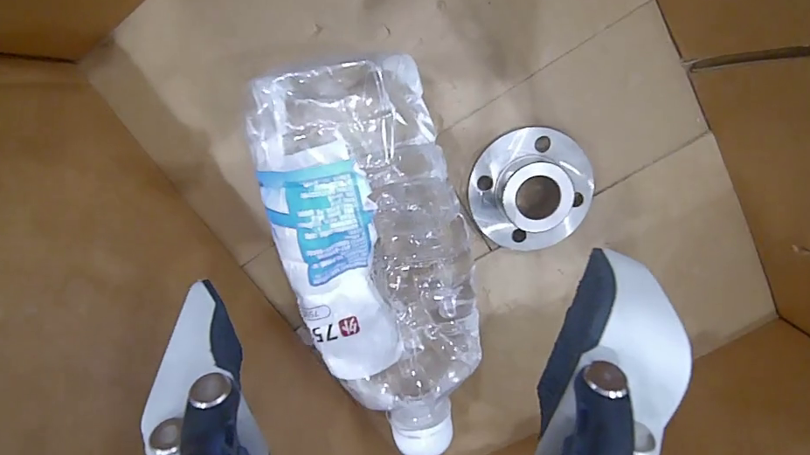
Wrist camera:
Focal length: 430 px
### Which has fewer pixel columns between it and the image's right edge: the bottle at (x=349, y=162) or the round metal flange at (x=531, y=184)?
The round metal flange.

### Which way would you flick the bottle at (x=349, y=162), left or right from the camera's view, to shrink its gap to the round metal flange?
Right.

